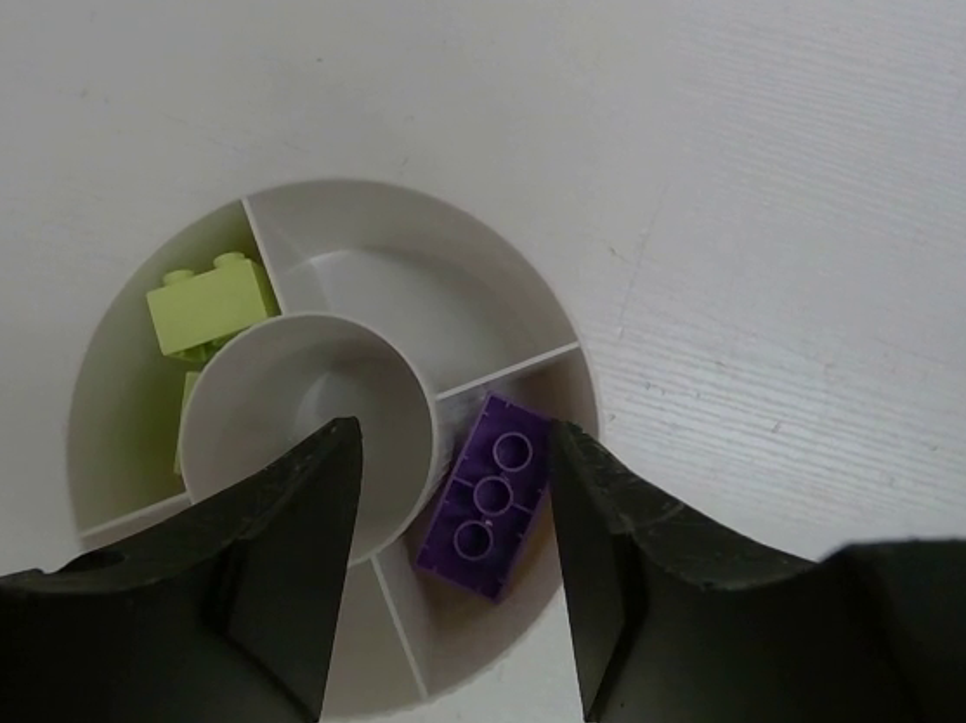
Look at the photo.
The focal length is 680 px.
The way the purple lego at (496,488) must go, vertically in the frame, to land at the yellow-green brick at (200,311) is up.
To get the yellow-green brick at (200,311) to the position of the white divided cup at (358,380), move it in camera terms 3.5 centimeters to the right, 2.2 centimeters down and 5.9 centimeters forward.
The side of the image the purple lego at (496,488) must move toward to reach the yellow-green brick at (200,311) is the left.
